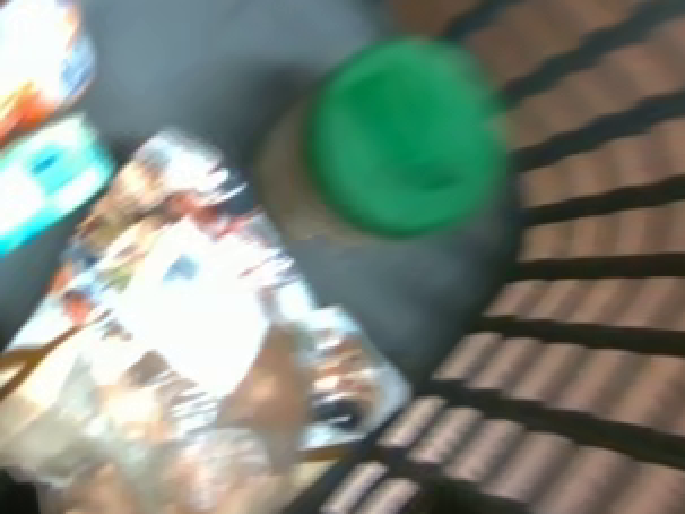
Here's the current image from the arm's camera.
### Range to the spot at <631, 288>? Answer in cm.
about 27.9 cm

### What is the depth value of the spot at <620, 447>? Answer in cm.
about 22.5 cm

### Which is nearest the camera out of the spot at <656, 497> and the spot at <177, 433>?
the spot at <656, 497>

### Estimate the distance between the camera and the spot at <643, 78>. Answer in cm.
about 27.7 cm

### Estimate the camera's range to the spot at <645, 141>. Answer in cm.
about 29.3 cm

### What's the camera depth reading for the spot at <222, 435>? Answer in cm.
about 25.8 cm

